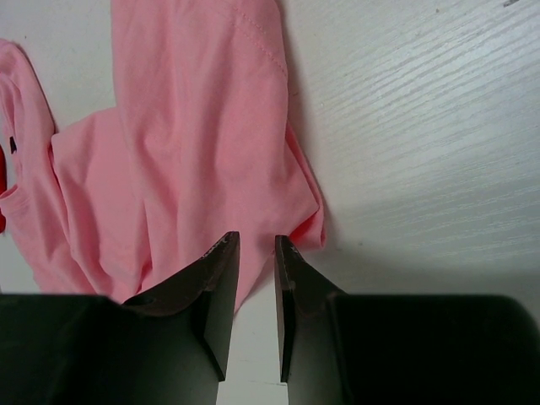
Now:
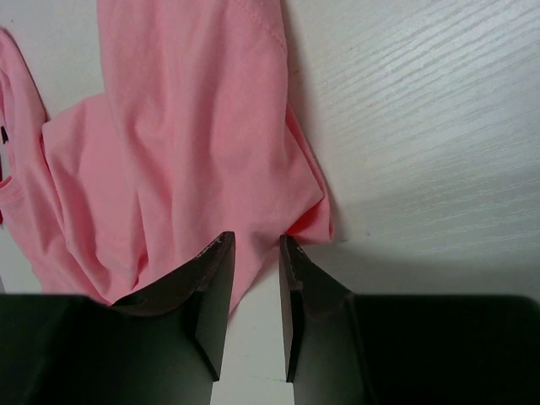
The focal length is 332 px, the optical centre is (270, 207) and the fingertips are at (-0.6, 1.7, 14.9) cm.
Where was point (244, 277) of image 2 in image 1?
[244, 283]
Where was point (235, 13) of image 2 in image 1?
[241, 41]
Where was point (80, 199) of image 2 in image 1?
[86, 208]
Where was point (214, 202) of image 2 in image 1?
[218, 212]
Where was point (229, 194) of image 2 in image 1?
[231, 205]
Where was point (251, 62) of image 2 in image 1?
[255, 84]
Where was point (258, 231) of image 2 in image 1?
[258, 240]
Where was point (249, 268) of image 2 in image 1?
[249, 275]
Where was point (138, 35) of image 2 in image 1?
[150, 57]
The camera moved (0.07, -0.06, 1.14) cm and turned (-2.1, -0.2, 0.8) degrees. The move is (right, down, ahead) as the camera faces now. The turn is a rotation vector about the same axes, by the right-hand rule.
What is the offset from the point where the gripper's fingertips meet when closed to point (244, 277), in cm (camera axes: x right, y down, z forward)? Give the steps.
In image 1: (244, 283)
Lens distortion: small
With the camera's turn undone = (244, 283) rotated by (2.1, 0.2, -0.8) degrees = (246, 271)
Disparity in y = 271 − 277 = -6 px, too small to triangulate
Depth ≈ 18.0 cm
Right of the camera = (x − centre x) × depth / focal length = (244 − 270) × 18.0 / 332 = -1.4 cm
Down from the camera = (y − centre y) × depth / focal length = (277 − 207) × 18.0 / 332 = 3.8 cm
From the fingertips = (right, down, depth) − fingertips = (-1.4, 3.8, 18.0) − (-0.6, 1.7, 14.9) = (-0.8, 2.1, 3.1) cm
Is that point where the fingertips would close? no
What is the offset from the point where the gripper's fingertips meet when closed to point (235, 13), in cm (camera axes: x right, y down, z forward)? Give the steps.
In image 1: (241, 41)
Lens distortion: small
With the camera's turn undone = (241, 41) rotated by (2.1, 0.2, -0.8) degrees = (239, 26)
Disparity in y = 26 − 13 = 13 px
Pixels from centre = 26 − 207 = -181 px
Depth = (focal length × move down − pixels from centre × move ahead) / disparity = (332 × (-0.06) − (-181) × 1.14) / 13 = (-19.92 − (-206.34)) / 13 = 186.42 / 13 = 14.3 cm
Right of the camera = (x − centre x) × depth / focal length = (235 − 270) × 14.3 / 332 = -1.5 cm
Down from the camera = (y − centre y) × depth / focal length = (13 − 207) × 14.3 / 332 = -8.4 cm
From the fingertips = (right, down, depth) − fingertips = (-1.5, -8.4, 14.3) − (-0.6, 1.7, 14.9) = (-0.9, -10.1, -0.6) cm
Is that point where the fingertips would close? no
